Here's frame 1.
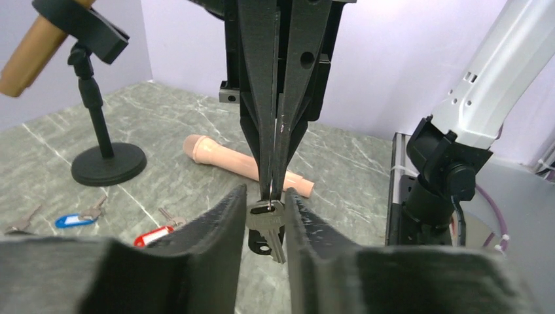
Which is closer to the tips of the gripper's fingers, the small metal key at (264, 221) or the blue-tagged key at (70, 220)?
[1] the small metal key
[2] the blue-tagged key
1
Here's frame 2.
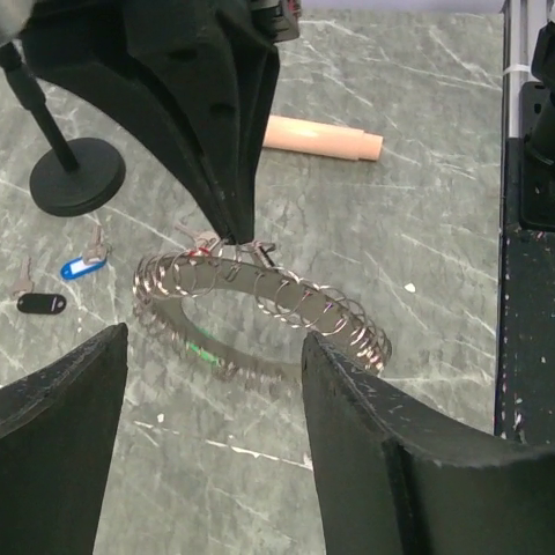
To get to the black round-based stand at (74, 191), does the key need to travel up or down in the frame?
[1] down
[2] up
2
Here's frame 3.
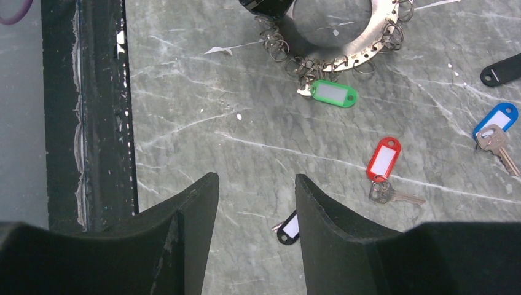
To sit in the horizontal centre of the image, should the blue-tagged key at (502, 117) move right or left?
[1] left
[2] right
1
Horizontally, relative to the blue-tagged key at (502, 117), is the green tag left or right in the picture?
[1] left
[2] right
1
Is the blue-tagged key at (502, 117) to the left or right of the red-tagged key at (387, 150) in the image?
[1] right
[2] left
1
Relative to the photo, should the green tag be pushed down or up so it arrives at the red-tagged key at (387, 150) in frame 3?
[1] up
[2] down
2
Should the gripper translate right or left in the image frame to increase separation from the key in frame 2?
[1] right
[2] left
1
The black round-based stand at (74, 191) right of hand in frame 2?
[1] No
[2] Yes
1
